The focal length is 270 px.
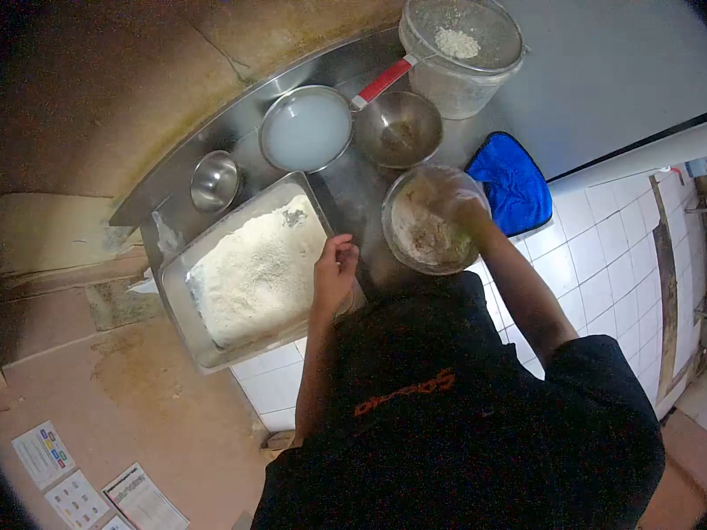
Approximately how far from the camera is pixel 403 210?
0.573 metres

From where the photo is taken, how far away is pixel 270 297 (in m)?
0.655

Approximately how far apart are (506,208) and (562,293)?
1269 mm

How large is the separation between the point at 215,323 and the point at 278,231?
35.8cm

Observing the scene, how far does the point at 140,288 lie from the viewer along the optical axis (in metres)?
1.054

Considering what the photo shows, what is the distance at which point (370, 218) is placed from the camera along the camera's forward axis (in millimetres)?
640

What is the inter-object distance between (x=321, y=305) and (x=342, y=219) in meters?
0.267

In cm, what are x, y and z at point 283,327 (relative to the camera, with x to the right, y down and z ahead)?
(-18.2, 16.0, 67.4)

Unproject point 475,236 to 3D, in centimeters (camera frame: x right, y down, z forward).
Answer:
(20.6, -4.8, 42.4)

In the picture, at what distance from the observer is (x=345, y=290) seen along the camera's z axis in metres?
0.474

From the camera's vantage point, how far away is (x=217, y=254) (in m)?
0.703

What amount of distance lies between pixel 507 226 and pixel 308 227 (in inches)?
19.17

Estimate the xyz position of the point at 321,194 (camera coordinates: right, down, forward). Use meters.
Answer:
(-0.081, -0.177, 0.663)

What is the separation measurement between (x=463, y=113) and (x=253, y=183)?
0.577 m

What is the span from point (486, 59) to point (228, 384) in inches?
78.77

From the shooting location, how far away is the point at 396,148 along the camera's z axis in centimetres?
63.0

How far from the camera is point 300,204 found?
66.0 centimetres

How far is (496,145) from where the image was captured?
1.832 ft
